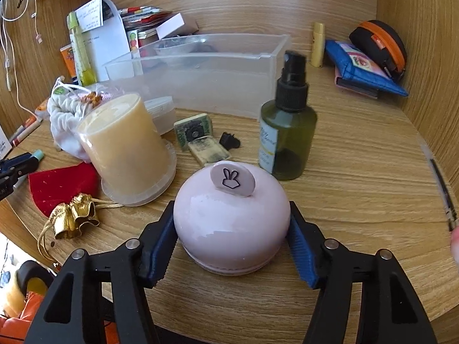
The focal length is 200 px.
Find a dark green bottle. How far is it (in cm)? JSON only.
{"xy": [287, 122], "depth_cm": 12.1}
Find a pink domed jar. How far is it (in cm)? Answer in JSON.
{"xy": [230, 211], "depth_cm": 8.2}
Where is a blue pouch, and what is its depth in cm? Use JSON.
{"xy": [353, 64], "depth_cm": 22.9}
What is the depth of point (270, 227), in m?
0.08
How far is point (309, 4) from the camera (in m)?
0.31
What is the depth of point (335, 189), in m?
0.14
